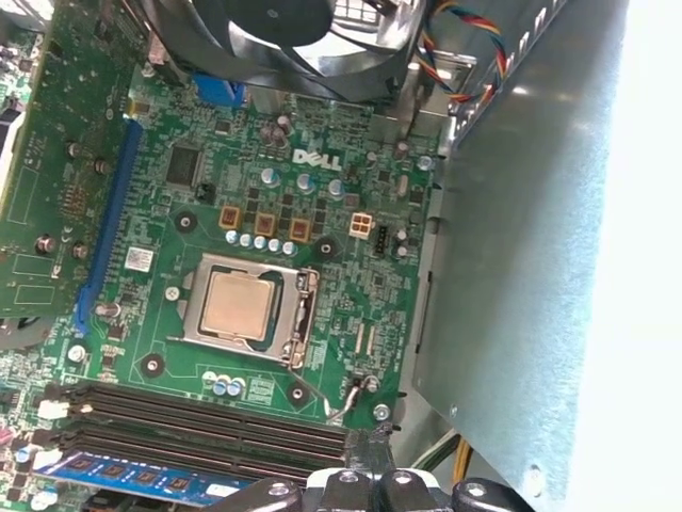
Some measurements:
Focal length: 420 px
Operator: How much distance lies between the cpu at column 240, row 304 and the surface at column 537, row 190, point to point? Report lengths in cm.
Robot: 14.7 cm
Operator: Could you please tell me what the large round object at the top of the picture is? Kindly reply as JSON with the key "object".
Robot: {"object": "fan"}
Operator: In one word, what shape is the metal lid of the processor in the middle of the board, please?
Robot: Square
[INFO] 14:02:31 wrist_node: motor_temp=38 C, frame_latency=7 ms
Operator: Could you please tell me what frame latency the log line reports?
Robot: The log line reports a frame latency of 7 ms.
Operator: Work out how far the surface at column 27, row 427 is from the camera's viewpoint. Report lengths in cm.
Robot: 21.0 cm
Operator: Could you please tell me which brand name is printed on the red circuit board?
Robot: The board is green; it says DELL.
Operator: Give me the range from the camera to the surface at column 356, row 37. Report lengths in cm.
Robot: 17.5 cm
